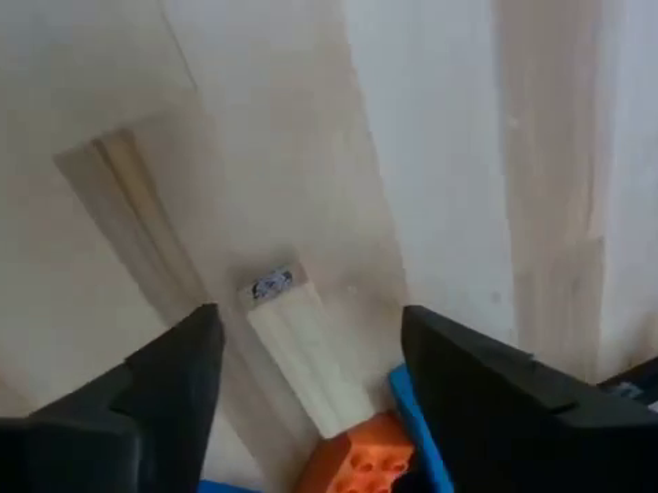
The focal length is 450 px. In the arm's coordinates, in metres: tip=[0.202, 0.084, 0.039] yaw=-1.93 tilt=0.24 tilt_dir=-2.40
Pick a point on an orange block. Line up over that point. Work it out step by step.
Orange block: pixel (357, 463)
Going straight down, the gripper lands at: (277, 239)
Gap right in the image ≈ 0.032 m
Gap up in the image ≈ -0.103 m
Image right, in the arm's axes = (cos(yaw), sin(yaw)) = (cos(-1.93), sin(-1.93)) = (-0.352, -0.936)
Image up, in the arm's axes = (-sin(yaw), cos(yaw)) = (0.936, -0.352)
Move = gap right × image right + gap up × image up = 0.032 × (-0.352, -0.936) + (-0.103) × (0.936, -0.352) = (-0.108, 0.006) m
New position = tip + move = (0.202, 0.084) + (-0.108, 0.006) = (0.094, 0.090) m
Distance to move = √((-0.108)² + 0.006²) = 0.108 m
Already lined up (within 0.02 m)? 0.108 ≥ 0.02, so no
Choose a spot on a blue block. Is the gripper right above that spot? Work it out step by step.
Blue block: pixel (399, 392)
Going straight down, the gripper lands at: (277, 239)
Gap right in the image ≈ 0.052 m
Gap up in the image ≈ -0.072 m
Image right, in the arm's axes = (cos(yaw), sin(yaw)) = (cos(-1.93), sin(-1.93)) = (-0.352, -0.936)
Image up, in the arm's axes = (-sin(yaw), cos(yaw)) = (0.936, -0.352)
Move = gap right × image right + gap up × image up = 0.052 × (-0.352, -0.936) + (-0.072) × (0.936, -0.352) = (-0.086, -0.023) m
New position = tip + move = (0.202, 0.084) + (-0.086, -0.023) = (0.116, 0.061) m
Distance to move = √((-0.086)² + (-0.023)²) = 0.089 m
Lined up (within 0.02 m)? 0.089 ≥ 0.02, so no
